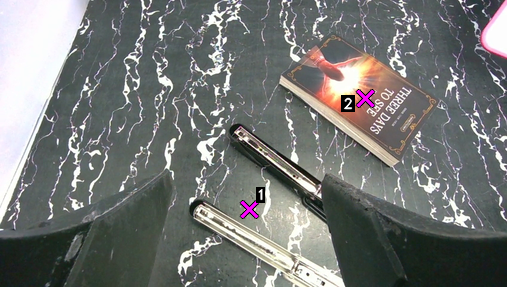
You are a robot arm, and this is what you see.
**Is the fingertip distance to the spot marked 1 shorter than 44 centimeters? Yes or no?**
yes

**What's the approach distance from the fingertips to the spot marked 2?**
Roughly 22.5 centimeters.

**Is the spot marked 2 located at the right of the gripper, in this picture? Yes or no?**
yes

